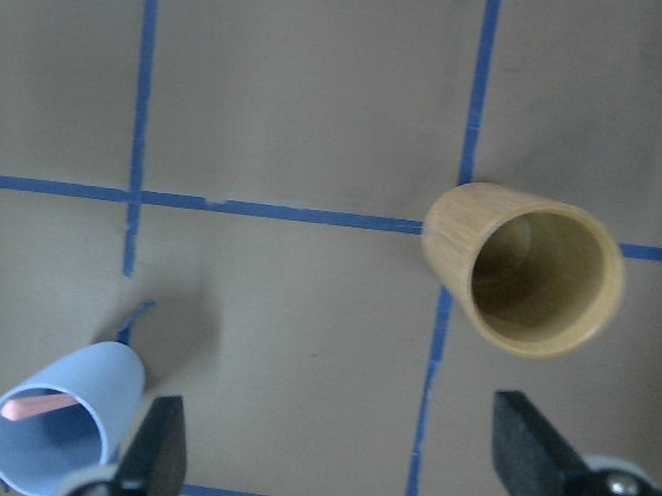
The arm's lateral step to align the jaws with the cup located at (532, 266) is 5.9 inches right.
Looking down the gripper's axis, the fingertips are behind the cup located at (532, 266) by 8.5 inches.
